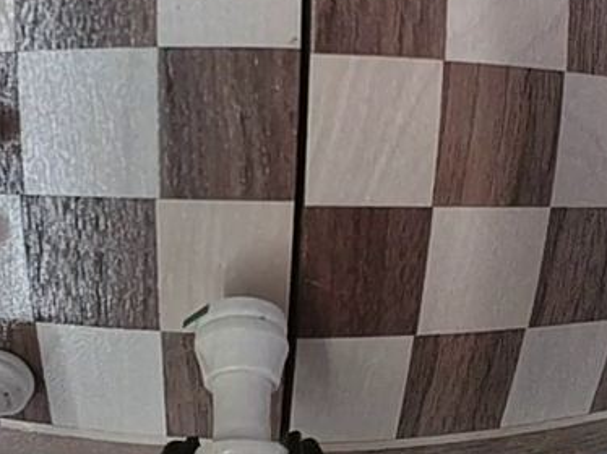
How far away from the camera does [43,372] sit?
0.120m

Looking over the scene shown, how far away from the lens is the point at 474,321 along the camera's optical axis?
0.413 ft

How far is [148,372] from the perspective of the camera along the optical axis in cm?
12.2

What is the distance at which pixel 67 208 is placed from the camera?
4.25 inches

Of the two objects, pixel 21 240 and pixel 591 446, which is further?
pixel 591 446

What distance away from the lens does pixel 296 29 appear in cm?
10.2

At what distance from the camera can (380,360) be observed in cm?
12.6

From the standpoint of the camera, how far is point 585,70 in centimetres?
11.0

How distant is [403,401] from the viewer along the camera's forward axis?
0.131 m

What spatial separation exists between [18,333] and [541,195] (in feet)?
0.407

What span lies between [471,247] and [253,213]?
1.92 inches

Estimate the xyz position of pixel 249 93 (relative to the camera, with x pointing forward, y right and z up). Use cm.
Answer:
(10.5, -1.0, 2.6)

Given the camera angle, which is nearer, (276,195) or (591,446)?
(276,195)

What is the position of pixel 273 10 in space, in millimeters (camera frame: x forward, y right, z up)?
(100, -5, 41)

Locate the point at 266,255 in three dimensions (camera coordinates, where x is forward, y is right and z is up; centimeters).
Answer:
(11.5, -0.8, -0.6)

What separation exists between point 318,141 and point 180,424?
75 mm

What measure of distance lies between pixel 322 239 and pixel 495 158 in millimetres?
41

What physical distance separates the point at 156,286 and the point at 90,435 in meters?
0.048

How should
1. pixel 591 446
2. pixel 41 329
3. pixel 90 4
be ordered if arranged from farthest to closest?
pixel 591 446
pixel 41 329
pixel 90 4

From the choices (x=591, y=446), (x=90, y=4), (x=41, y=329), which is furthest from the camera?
(x=591, y=446)

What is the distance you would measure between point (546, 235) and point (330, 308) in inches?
2.09

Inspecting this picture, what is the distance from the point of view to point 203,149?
0.107 meters
